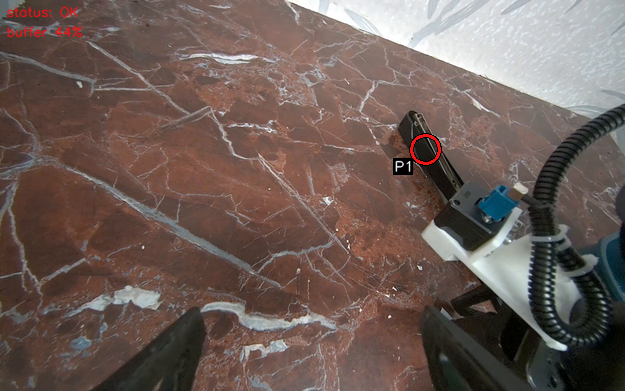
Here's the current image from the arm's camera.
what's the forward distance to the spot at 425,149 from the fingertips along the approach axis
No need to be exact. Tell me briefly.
Approx. 23 centimetres.
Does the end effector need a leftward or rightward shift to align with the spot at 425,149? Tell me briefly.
Right for the spot at 425,149.
